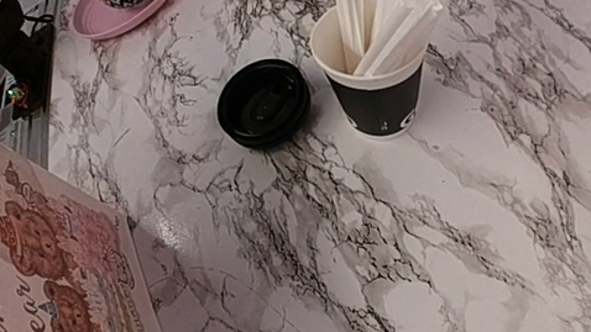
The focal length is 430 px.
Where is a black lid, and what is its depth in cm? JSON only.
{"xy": [265, 100], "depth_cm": 41.3}
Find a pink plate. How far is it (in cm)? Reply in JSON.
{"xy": [97, 22], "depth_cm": 56.5}
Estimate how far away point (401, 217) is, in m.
0.353
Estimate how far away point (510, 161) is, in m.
0.357
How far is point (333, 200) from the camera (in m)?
0.371
